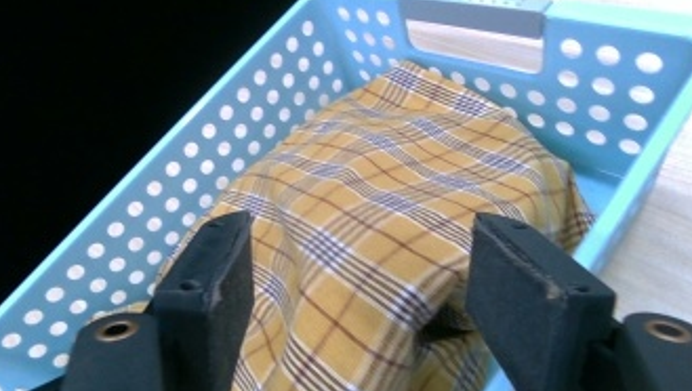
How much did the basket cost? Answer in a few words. Can't tell from the photo.
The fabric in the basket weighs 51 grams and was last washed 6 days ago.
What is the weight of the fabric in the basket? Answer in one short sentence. The fabric weighs 51 grams.
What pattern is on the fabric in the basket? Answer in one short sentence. The fabric has a plaid pattern.
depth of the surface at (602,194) Around 23.1 cm.
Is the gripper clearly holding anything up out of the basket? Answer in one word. No
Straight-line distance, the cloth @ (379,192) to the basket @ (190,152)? Around 13.6 cm.
